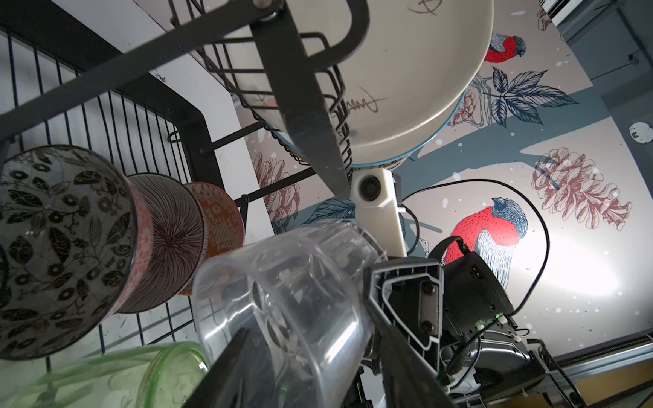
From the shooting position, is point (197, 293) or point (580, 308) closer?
point (197, 293)

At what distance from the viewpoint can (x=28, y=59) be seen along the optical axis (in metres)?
0.225

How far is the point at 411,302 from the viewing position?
172 mm

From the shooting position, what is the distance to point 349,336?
115 millimetres

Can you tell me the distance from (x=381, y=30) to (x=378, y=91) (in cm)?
5.0

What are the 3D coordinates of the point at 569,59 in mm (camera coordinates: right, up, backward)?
(646, 361, -687)

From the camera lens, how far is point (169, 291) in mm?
211

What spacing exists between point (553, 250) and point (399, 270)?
0.751 metres

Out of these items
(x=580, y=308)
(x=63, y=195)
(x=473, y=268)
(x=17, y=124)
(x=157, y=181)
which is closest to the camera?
(x=17, y=124)

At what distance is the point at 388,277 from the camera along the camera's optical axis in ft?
0.487

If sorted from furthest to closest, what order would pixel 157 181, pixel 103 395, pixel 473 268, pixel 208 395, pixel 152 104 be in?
pixel 152 104 > pixel 473 268 > pixel 157 181 > pixel 103 395 > pixel 208 395

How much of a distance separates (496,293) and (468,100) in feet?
2.141

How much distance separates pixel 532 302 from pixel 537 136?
0.404 m

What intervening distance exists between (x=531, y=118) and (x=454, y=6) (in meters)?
0.684

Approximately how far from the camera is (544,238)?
0.685 meters

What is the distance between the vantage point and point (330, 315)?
0.367 ft

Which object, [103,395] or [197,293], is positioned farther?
[103,395]

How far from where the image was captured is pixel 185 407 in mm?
61

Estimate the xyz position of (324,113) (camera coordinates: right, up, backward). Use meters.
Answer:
(-0.001, 0.033, -0.097)

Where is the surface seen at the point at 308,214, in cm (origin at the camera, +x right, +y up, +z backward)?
(-5.7, -3.0, -80.0)

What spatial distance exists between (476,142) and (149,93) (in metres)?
0.757

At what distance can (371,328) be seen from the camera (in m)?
0.136

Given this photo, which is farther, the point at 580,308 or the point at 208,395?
the point at 580,308
